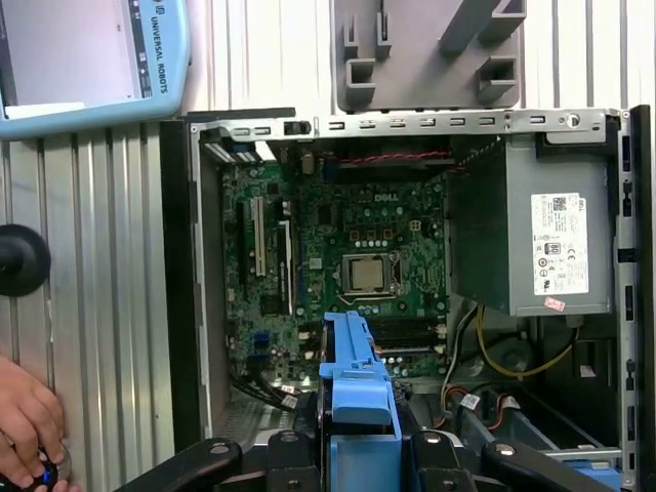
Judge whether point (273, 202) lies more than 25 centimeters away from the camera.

yes

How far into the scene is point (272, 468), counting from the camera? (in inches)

3.7 inches

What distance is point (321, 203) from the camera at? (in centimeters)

44.9 centimeters

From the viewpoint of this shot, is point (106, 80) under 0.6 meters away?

yes

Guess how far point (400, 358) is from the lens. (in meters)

0.444 meters

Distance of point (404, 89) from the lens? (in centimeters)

45.6 centimeters

